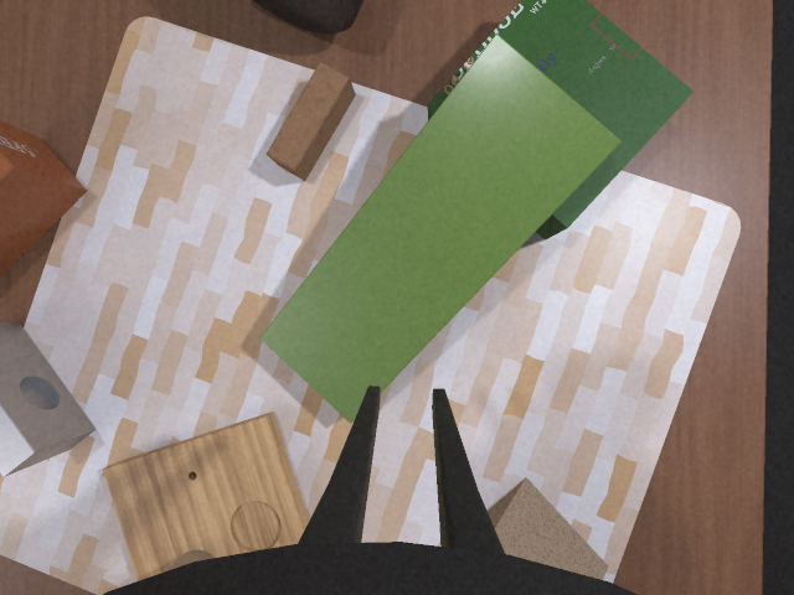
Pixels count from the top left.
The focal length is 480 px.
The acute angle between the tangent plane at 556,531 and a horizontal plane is 39°.
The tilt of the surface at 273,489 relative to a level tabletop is 0°.
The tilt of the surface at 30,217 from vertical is 0°.
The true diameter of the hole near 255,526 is 3 centimeters.
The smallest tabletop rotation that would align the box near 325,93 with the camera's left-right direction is 59°.
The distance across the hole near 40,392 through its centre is 2 centimeters.
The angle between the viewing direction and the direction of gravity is 4°.
